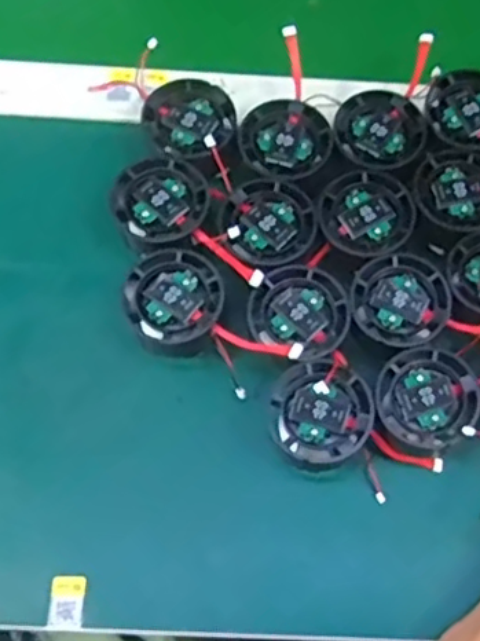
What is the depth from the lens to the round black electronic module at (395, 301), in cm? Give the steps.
Edges: (351, 301), (452, 301)
Actual span parallel to the image plane ≈ 5.4 cm
Span in the image = 452 − 351 = 101 px
Focal length ≈ 770 px
Distance = focal length × actual span ÷ span in the image = 770 × 5.4 ÷ 101 = 41.2 cm
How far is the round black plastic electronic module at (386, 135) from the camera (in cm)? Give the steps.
Edges: (333, 130), (427, 130)
Actual span parallel to the image plane ≈ 5.5 cm
Span in the image = 427 − 333 = 94 px
Distance = focal length × actual span ÷ span in the image = 770 × 5.5 ÷ 94 = 45.1 cm
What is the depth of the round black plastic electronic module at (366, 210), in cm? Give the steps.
Edges: (317, 215), (416, 215)
Actual span parallel to the image plane ≈ 5.5 cm
Span in the image = 416 − 317 = 99 px
Distance = focal length × actual span ÷ span in the image = 770 × 5.5 ÷ 99 = 42.8 cm
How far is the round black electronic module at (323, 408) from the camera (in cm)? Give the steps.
Edges: (322, 359), (322, 471)
Actual span parallel to the image plane ≈ 5.7 cm
Span in the image = 471 − 359 = 112 px
Distance = focal length × actual span ÷ span in the image = 770 × 5.7 ÷ 112 = 39.2 cm
